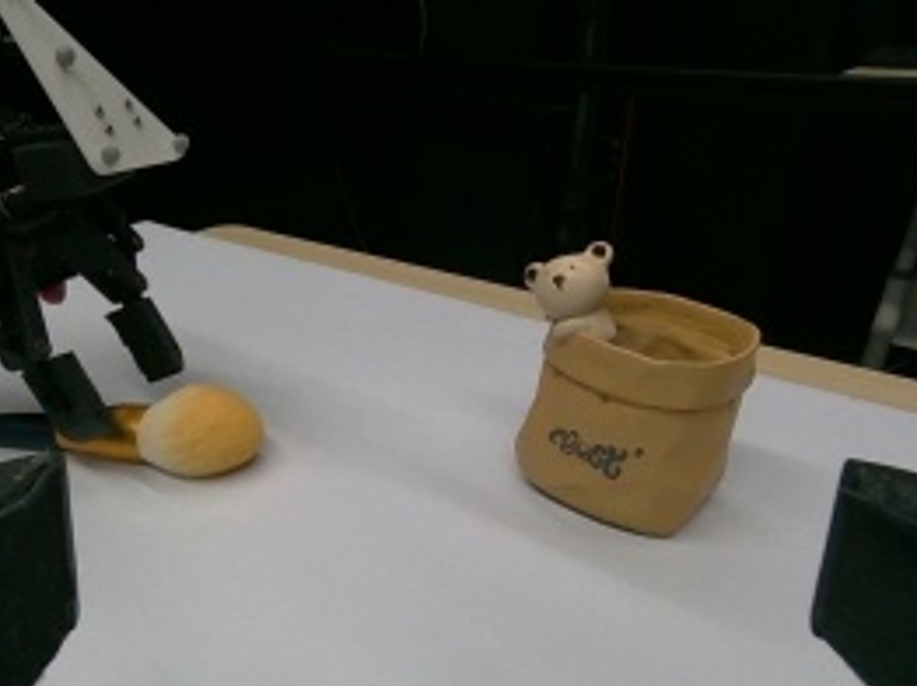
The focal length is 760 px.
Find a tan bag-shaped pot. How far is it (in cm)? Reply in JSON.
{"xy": [628, 428], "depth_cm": 28.1}
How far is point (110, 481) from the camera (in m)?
0.34
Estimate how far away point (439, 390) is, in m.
0.41
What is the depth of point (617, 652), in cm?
24.8
